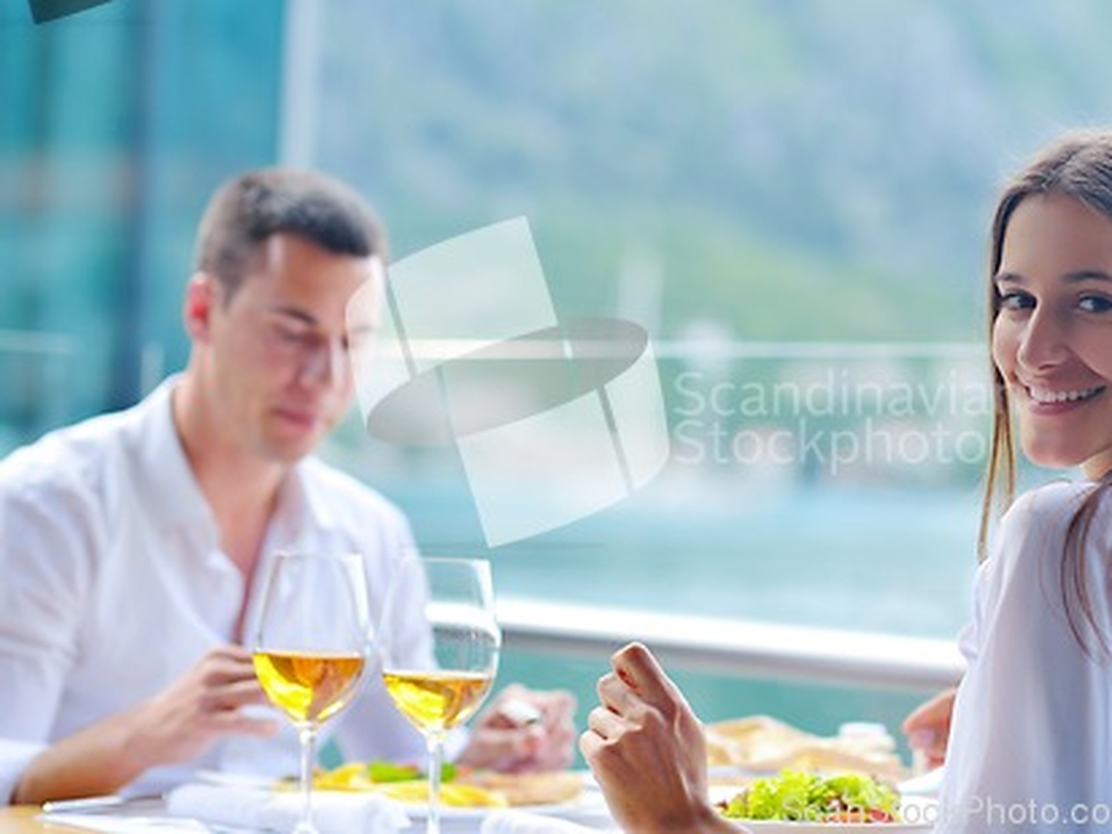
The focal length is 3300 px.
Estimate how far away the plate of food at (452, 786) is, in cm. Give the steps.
Edge pixels: (315, 782), (585, 791)
Real span ~ 18.3 cm
Span in pixels = sqrt((585 - 315)**2 + (791 - 782)**2) = 270 px
Distance from the camera = focal length * real span / span in pixels = 3300 * 18.3 / 270 = 223.7 cm
